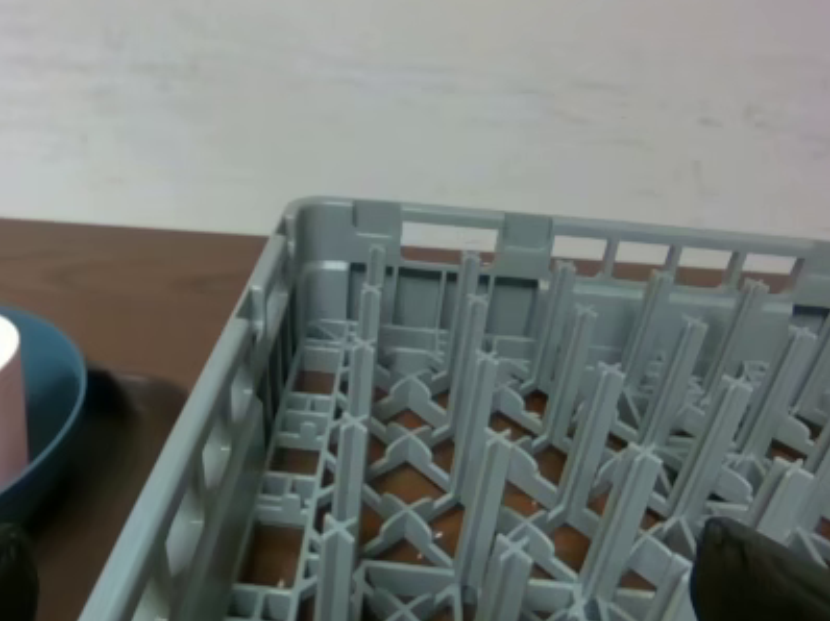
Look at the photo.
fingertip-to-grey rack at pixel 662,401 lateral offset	right 0.166m
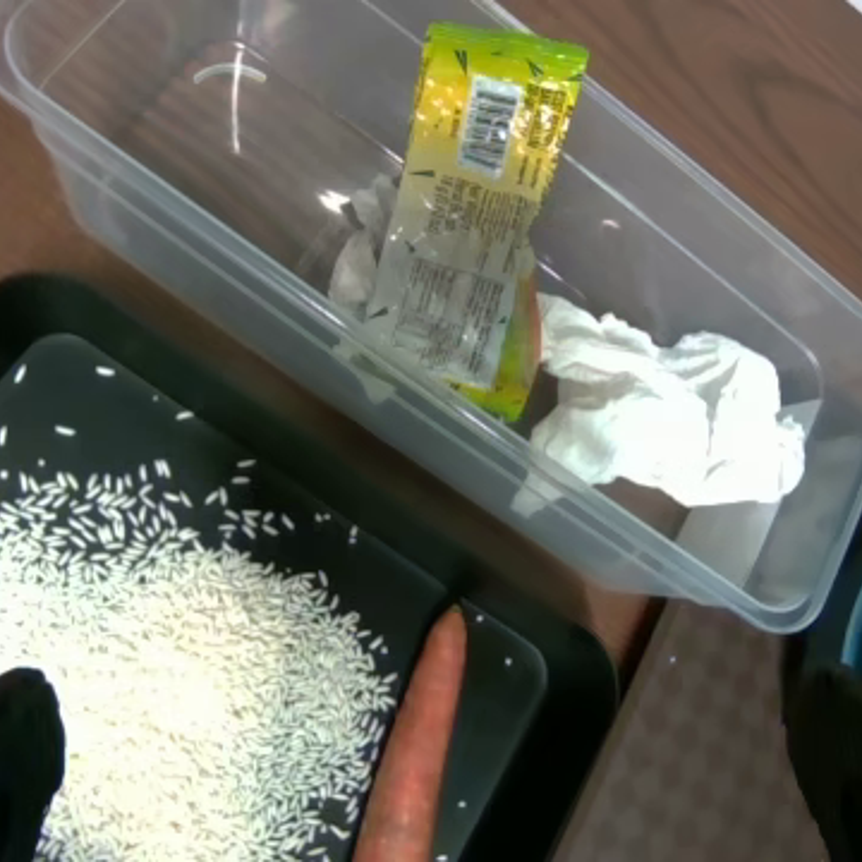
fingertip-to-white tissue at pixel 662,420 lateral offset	right 0.095m
